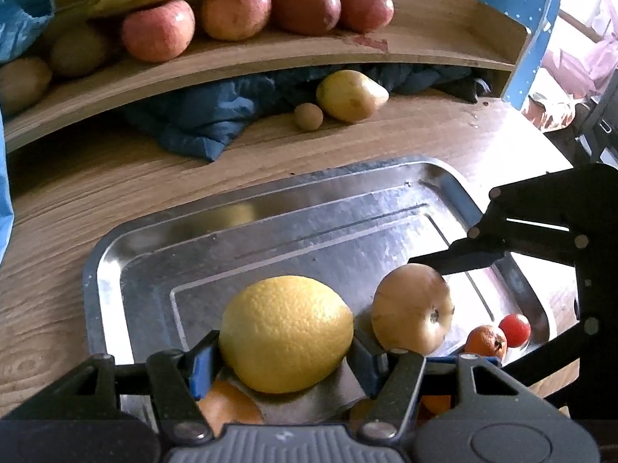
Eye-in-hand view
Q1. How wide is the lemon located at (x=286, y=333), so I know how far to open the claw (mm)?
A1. In reality, the lemon located at (x=286, y=333) is 57 mm wide.

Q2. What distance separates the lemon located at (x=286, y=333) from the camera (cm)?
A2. Looking through the camera, the lemon located at (x=286, y=333) is about 12.4 cm away.

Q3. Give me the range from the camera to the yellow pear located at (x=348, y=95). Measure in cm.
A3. The yellow pear located at (x=348, y=95) is at a depth of 25.4 cm.

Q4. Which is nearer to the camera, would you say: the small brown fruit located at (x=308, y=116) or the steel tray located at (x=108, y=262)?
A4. Of the small brown fruit located at (x=308, y=116) and the steel tray located at (x=108, y=262), the one in front from the camera's view is the steel tray.

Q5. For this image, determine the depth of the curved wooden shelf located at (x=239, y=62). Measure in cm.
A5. The depth of the curved wooden shelf located at (x=239, y=62) is 22.3 cm.

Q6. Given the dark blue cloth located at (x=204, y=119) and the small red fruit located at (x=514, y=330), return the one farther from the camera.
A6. Looking at the dark blue cloth located at (x=204, y=119) and the small red fruit located at (x=514, y=330), the one further back is the dark blue cloth.

